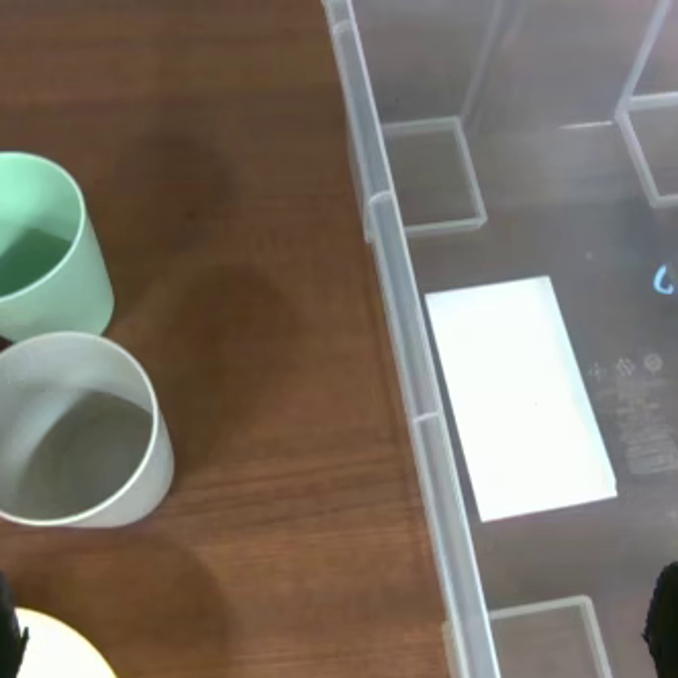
### Lateral offset, tool tip to the container at x=672, y=180? Round it.
0.20 metres to the right

### What's the range from the camera to the container at x=672, y=180? Round it.
0.40 metres

